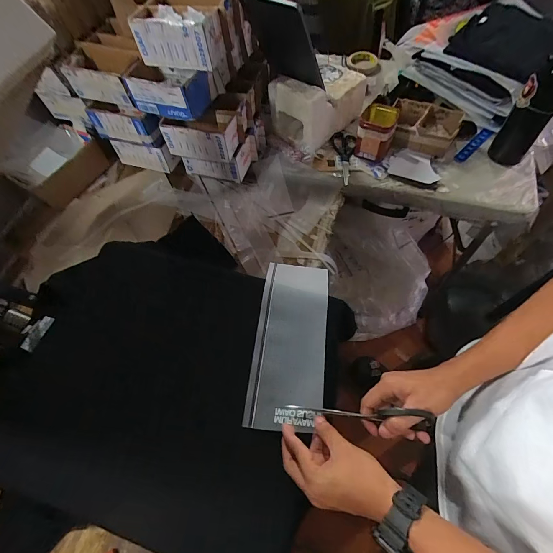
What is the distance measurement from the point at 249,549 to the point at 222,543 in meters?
0.03

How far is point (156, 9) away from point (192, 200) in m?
0.39

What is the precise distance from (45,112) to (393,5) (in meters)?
1.15

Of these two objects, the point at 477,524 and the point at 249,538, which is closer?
the point at 477,524

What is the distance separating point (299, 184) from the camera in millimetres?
800

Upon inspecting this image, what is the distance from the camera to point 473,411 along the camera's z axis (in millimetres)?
405

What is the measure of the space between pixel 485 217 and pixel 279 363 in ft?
1.99

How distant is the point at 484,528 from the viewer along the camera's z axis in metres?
0.35

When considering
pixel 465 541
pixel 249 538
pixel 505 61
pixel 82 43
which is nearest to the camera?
pixel 465 541

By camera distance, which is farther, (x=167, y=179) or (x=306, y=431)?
(x=167, y=179)

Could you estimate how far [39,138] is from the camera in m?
0.85

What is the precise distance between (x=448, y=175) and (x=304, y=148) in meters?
0.36

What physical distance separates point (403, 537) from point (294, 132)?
0.84 m

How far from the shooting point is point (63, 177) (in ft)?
2.69

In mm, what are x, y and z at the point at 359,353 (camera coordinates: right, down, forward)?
(338, 316, 1276)

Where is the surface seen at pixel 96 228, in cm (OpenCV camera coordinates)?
(-44.7, -12.0, 77.1)

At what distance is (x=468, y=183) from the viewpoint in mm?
742

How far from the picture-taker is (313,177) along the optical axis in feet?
2.59

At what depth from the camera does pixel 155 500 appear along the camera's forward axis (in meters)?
0.41

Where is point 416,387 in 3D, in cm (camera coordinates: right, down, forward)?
(17.5, 13.9, 39.0)

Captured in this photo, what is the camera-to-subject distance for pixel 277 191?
0.80 m

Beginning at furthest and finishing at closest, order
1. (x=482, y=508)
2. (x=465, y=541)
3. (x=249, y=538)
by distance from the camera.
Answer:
(x=249, y=538) > (x=482, y=508) > (x=465, y=541)

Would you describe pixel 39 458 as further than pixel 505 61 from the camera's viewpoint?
No
